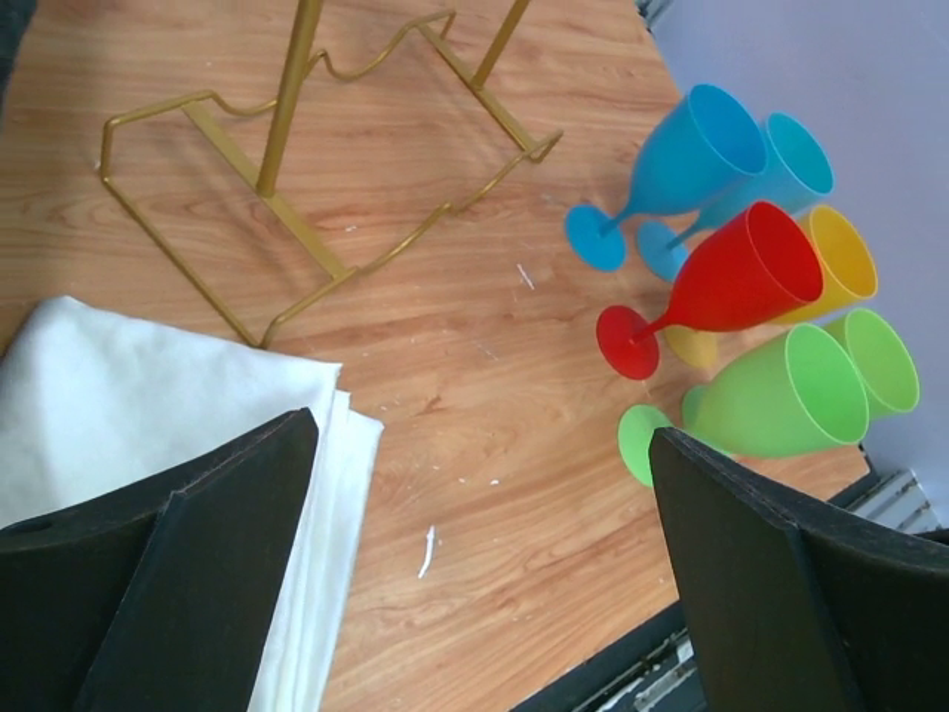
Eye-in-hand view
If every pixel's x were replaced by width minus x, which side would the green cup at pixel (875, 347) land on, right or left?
left
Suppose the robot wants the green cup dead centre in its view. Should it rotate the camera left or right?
right
